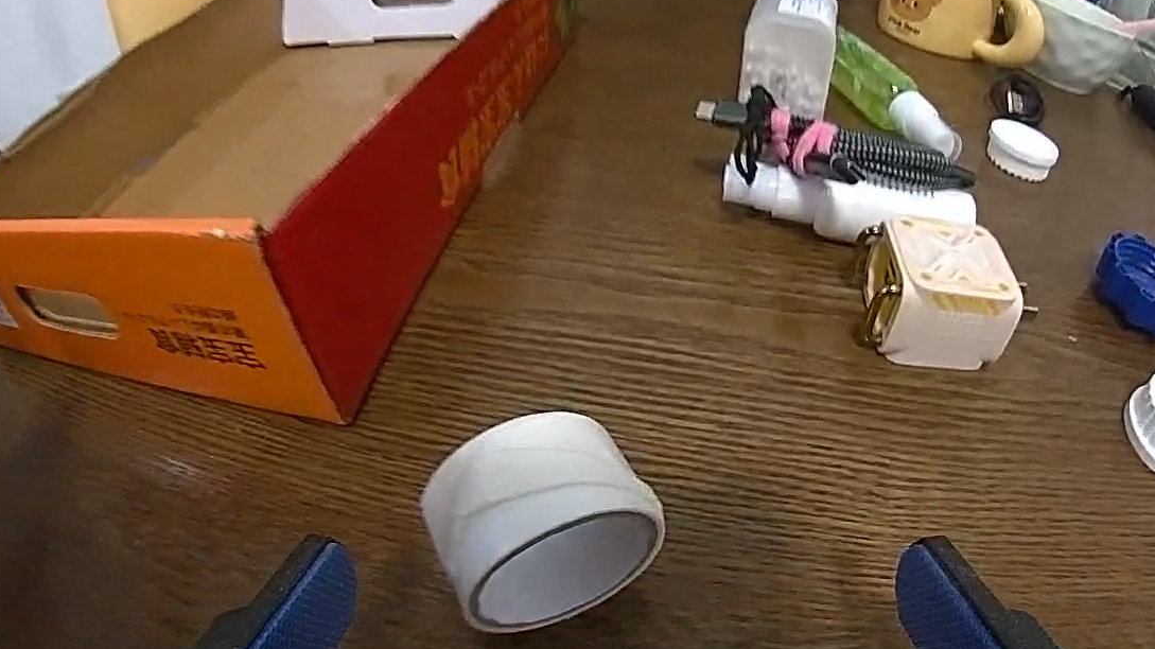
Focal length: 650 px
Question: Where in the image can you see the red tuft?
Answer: There isn't a red tuft in this view.

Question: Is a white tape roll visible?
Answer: yes

